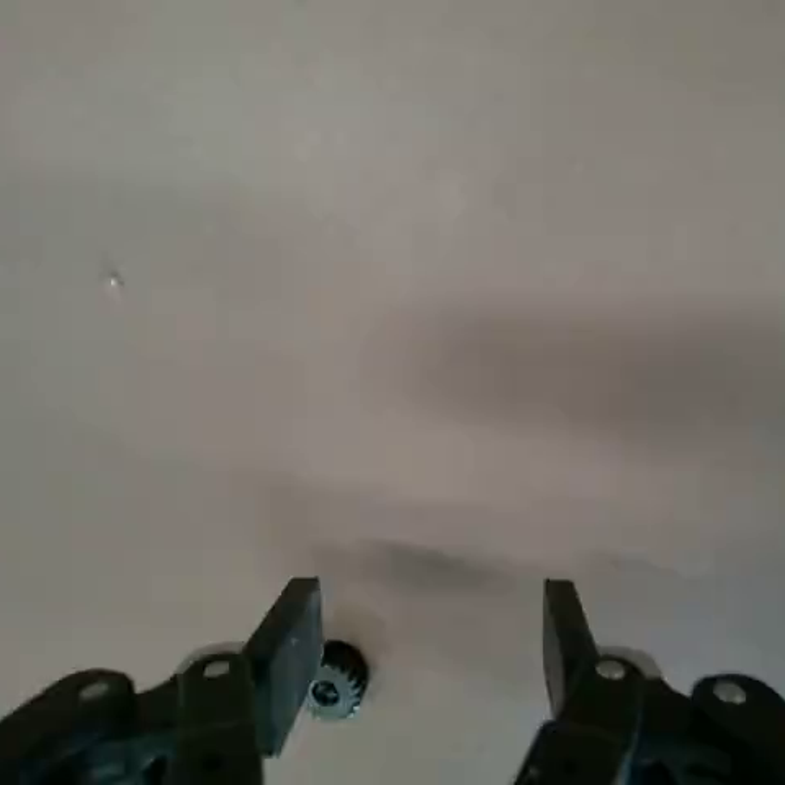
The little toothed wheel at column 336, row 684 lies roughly 0.060 metres from the fingertips.
